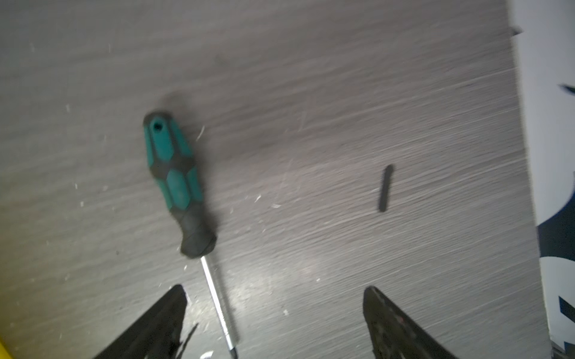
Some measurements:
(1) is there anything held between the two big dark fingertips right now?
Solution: no, they look open with nothing gripped
(2) The small black stick at <386, 187> sideways from the fingers: how far in mm?
Solution: 99 mm right.
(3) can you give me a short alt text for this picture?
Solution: a screwdriver and a small dark piece lie on a worn, wood-grained surface beneath two dark gripper fingers.
(4) How far does the camera sit from the small black stick at <386, 187> in mm?
Solution: About 194 mm.
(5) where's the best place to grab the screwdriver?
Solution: around the middle of its handle
